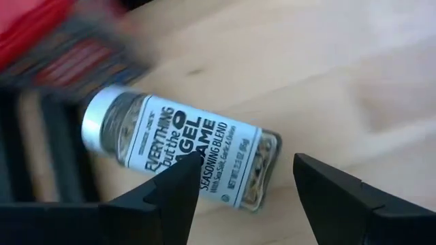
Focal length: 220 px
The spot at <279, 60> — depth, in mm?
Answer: I'd say 144 mm.
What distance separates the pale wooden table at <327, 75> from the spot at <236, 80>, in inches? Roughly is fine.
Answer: I'd say 2 in.
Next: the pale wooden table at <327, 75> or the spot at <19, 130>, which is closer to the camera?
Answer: I'd say the pale wooden table at <327, 75>.
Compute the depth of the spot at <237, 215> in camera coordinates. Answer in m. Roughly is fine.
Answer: Its depth is about 0.14 m.
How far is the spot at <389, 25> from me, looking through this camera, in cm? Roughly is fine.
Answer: Somewhere near 13 cm.
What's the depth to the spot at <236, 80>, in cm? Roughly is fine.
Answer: Looks like 15 cm.
